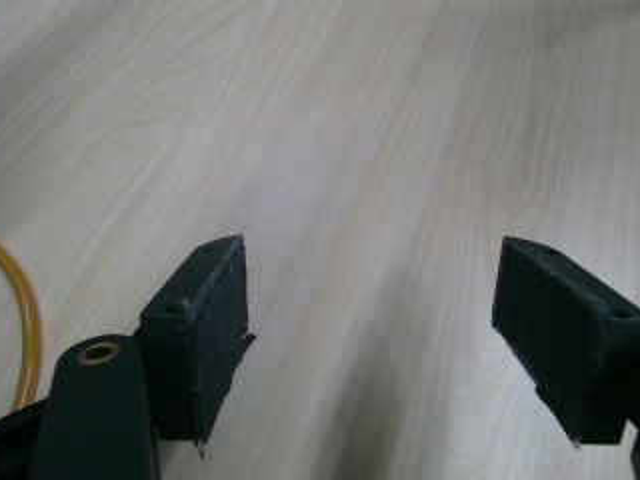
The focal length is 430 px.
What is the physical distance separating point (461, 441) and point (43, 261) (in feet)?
0.554

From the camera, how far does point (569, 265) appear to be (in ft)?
0.278

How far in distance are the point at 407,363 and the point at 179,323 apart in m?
0.100

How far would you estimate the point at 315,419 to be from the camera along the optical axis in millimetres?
142

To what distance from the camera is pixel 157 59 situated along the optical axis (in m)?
0.234

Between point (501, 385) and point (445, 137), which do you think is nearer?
point (501, 385)

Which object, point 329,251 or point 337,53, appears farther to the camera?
point 337,53

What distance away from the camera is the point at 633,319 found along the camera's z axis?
6.6 cm

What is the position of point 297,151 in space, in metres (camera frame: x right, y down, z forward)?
(-0.010, -0.041, 0.200)

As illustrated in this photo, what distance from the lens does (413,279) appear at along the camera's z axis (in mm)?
166

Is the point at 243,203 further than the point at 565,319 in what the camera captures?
Yes

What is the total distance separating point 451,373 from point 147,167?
0.154m

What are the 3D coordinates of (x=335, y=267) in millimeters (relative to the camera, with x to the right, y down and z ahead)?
(6, 10, 169)

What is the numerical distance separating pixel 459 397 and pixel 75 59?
25.1 cm

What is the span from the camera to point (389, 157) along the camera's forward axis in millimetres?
197

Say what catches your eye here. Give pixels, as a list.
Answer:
- yellow ring [17, 291]

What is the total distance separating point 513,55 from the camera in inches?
9.18

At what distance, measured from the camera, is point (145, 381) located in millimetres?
63
